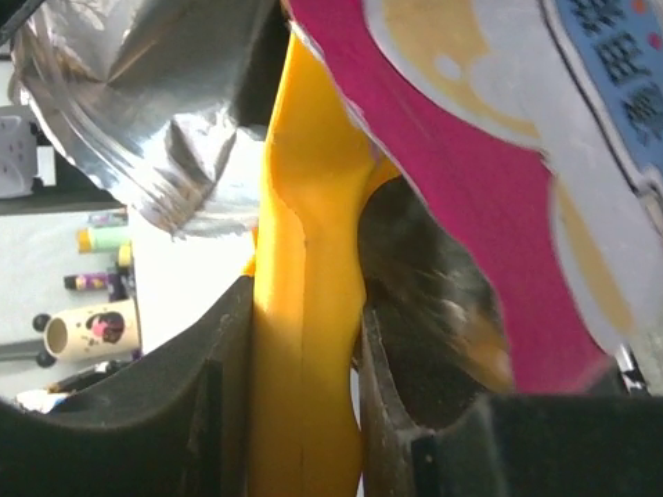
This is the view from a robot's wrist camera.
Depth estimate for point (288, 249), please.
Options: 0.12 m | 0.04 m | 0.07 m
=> 0.12 m
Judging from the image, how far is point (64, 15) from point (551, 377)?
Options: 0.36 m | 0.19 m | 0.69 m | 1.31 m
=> 0.19 m
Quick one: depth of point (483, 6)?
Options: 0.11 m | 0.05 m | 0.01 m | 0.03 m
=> 0.11 m
